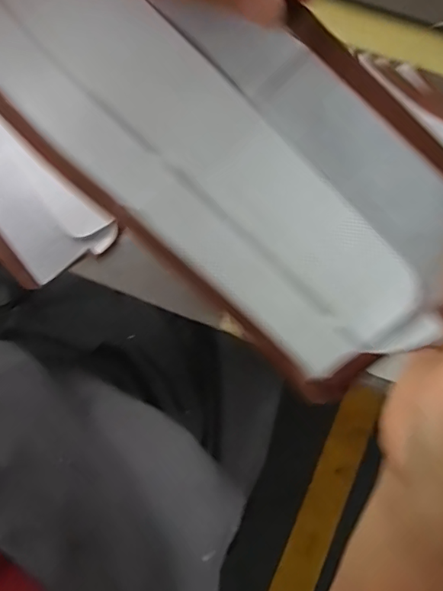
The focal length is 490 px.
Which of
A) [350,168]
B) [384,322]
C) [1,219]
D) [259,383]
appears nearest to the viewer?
[350,168]

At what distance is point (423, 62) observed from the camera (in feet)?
1.198

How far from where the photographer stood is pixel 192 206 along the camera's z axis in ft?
0.626

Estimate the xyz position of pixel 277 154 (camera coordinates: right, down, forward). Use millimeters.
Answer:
(21, -53, 177)

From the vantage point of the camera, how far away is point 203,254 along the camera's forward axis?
20.1 cm

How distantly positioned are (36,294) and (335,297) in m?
0.376

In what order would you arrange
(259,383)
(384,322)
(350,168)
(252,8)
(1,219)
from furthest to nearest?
(259,383)
(1,219)
(384,322)
(350,168)
(252,8)

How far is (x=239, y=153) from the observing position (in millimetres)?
179

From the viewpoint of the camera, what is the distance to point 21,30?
168 millimetres

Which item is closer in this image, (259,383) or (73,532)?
(73,532)

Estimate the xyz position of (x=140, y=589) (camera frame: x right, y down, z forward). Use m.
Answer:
(-0.034, 0.120, 0.226)

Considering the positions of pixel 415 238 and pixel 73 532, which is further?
pixel 73 532

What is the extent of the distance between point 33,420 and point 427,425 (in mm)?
183

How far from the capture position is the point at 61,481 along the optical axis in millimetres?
230

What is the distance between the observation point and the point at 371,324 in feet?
0.651

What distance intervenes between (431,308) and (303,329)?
0.049 meters

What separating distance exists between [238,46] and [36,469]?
0.627 ft

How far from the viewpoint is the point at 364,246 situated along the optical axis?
0.188 meters

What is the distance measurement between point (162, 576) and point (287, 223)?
16.8 centimetres

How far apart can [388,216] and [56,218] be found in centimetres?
25.0

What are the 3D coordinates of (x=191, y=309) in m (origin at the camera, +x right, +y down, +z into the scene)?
(-0.021, 0.008, 0.339)

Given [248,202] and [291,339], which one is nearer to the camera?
[248,202]

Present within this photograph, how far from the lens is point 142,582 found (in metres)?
0.229
